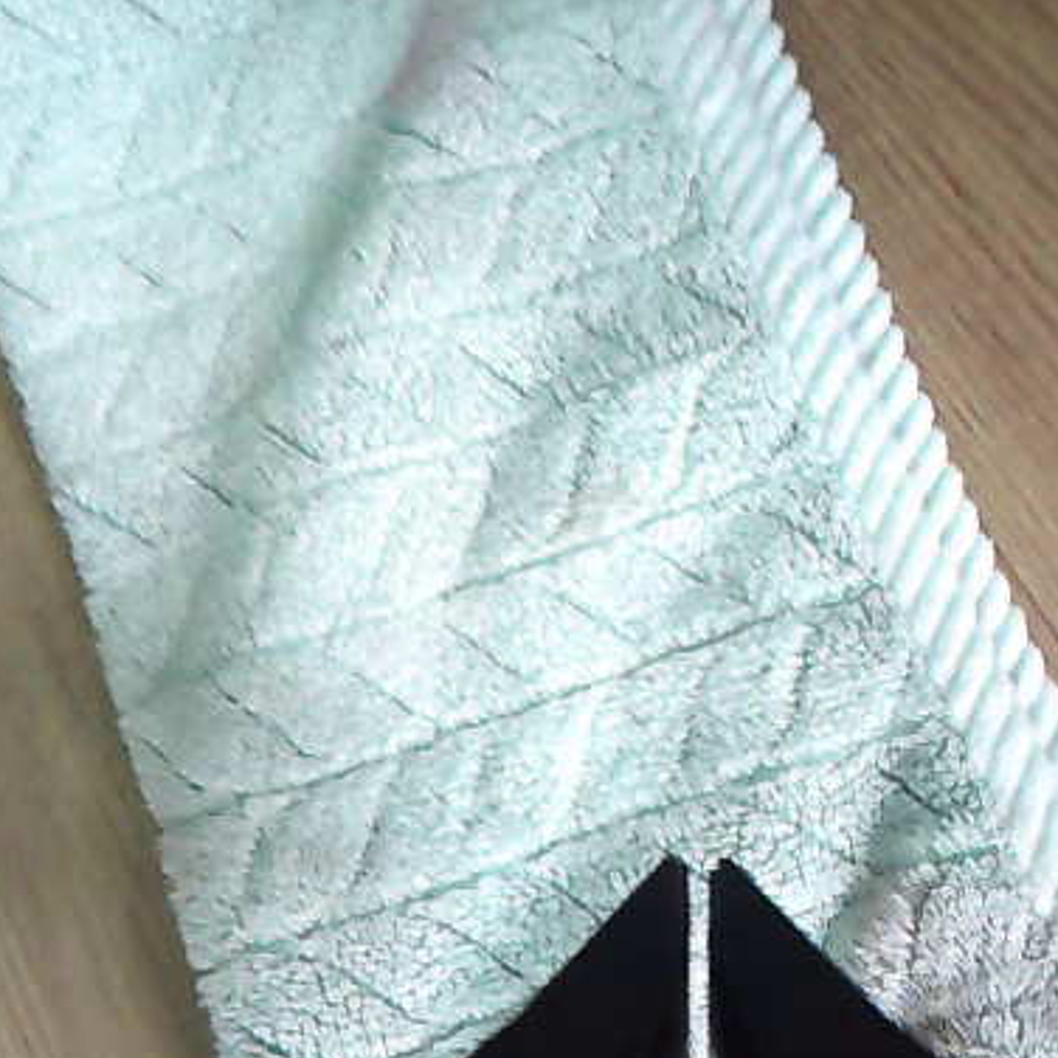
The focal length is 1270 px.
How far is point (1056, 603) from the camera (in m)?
0.194
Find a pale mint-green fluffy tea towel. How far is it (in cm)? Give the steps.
Position in the image: (519, 513)
Endpoints: (112, 693), (941, 440)
Span in pixels = √((941 − 112)² + (693 − 440)²) = 867 px
True span ≈ 13.8 cm
Distance from the camera = focal length × true span / span in pixels = 1270 × 13.8 / 867 = 20.2 cm
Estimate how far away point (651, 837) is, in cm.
19.2
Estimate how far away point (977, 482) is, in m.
0.198
